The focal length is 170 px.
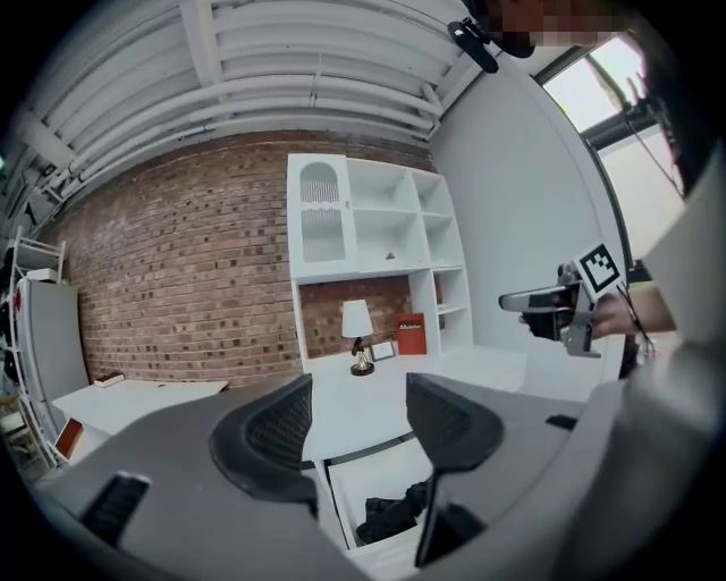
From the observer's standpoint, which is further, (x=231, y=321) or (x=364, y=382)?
(x=231, y=321)

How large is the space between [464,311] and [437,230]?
0.596m

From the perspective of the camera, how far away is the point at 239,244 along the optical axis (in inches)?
35.57

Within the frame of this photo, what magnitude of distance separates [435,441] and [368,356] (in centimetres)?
99.2

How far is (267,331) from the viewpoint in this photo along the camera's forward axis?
0.920m

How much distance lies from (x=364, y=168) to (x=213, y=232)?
1018mm

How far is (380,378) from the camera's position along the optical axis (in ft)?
2.500

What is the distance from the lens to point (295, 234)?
0.690m

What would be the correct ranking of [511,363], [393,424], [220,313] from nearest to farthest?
[393,424]
[511,363]
[220,313]

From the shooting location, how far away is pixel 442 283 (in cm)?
116.7

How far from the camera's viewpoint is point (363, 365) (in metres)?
0.852

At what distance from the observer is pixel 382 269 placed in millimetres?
825

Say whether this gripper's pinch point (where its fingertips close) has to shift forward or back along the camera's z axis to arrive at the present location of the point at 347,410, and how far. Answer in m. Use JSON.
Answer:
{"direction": "forward", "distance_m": 0.429}

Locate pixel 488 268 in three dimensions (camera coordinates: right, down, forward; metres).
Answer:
(0.943, -0.162, 1.114)

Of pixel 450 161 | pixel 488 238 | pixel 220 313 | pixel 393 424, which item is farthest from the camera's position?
pixel 450 161

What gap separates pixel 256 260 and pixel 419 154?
5.687 feet

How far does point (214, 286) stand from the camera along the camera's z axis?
2.767 ft

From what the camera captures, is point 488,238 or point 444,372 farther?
point 488,238

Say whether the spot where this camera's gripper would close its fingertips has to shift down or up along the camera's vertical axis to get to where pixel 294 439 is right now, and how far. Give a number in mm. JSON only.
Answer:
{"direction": "down", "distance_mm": 22}

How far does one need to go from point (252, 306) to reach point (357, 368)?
698 mm

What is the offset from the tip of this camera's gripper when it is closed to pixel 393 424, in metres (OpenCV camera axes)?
(0.085, 0.359, 0.329)

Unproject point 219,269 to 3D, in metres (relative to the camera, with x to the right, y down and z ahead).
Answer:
(-0.865, -0.124, 0.857)

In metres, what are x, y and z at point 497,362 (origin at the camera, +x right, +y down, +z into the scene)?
(0.657, 0.355, 0.673)

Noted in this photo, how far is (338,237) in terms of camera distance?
2.449 feet

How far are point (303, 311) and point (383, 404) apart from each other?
67.6 cm

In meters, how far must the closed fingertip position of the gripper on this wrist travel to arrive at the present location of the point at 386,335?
1.066

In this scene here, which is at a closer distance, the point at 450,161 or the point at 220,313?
the point at 220,313
